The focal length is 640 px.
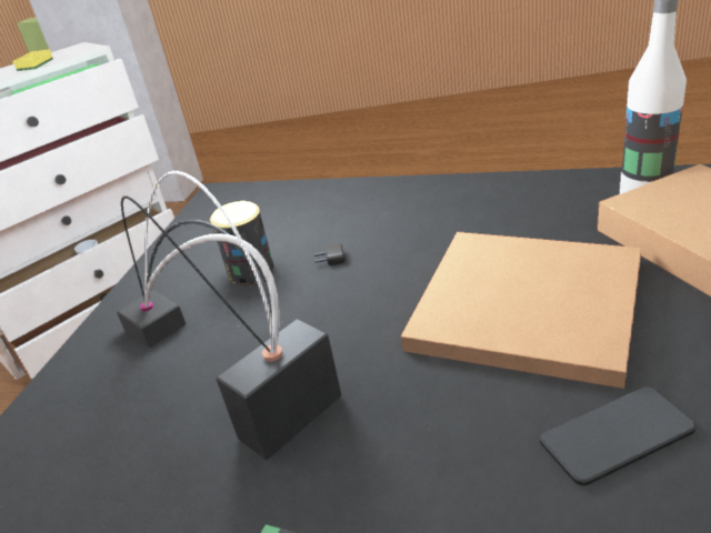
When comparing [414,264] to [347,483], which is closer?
[347,483]

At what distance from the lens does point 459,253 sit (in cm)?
92.6

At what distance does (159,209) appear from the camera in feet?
6.707

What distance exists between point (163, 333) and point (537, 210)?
2.013 ft

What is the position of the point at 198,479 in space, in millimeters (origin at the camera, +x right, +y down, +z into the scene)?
(-168, 228, 684)

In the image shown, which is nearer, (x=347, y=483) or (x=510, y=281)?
(x=347, y=483)

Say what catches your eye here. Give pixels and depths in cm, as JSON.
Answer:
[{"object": "charger", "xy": [332, 254], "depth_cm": 98.7}, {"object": "bottle", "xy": [654, 106], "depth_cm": 92.2}, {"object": "can", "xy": [250, 233], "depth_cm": 94.2}, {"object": "box", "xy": [530, 307], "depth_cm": 80.1}]

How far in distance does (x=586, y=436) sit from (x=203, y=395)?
1.462 ft

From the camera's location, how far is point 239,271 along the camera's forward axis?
970 millimetres

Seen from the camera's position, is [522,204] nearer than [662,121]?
No

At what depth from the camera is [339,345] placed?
0.833m

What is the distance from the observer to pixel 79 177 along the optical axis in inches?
66.60

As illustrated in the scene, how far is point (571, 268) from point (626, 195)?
17.6 centimetres

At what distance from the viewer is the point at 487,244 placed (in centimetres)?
93.4

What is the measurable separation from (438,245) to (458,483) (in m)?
0.444

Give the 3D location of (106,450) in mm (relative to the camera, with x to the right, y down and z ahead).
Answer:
(-289, 213, 739)

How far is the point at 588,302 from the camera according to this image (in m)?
0.792

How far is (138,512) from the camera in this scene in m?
0.659
